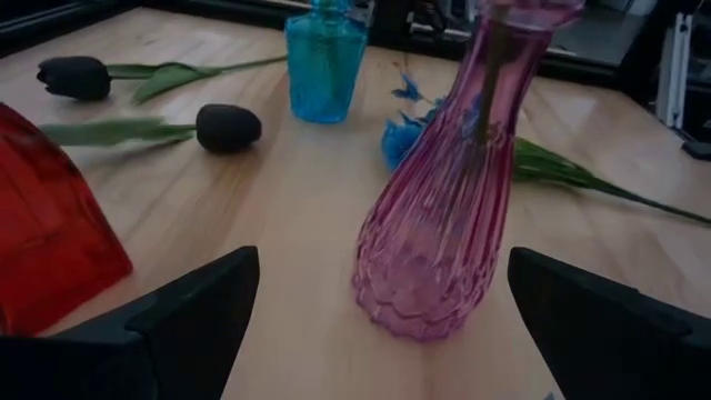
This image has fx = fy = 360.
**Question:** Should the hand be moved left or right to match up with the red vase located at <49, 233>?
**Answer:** left

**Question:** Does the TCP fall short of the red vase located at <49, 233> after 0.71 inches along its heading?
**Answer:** yes

